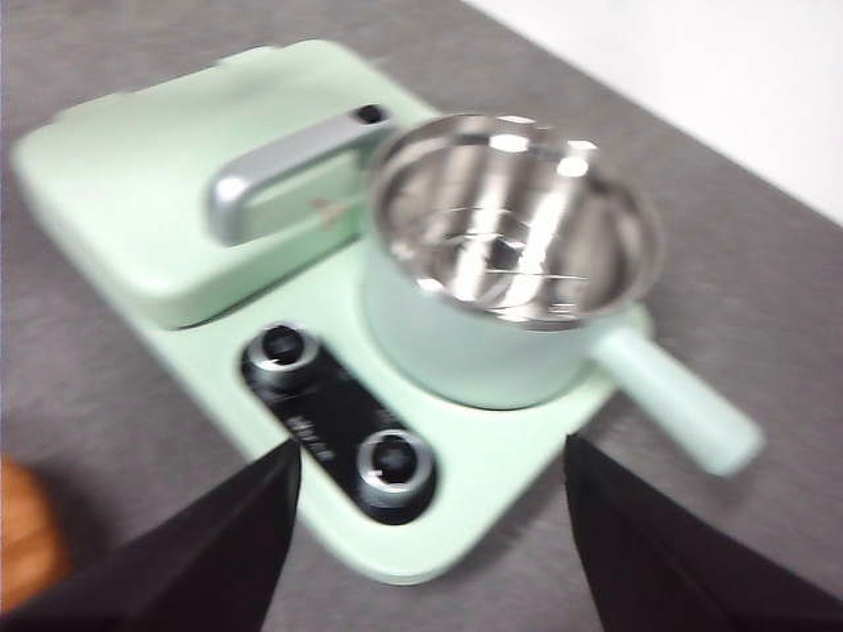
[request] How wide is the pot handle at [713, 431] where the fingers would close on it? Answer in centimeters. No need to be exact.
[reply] Looks like 3 cm.
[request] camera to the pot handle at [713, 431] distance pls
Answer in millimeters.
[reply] The pot handle at [713, 431] sits about 275 mm away.
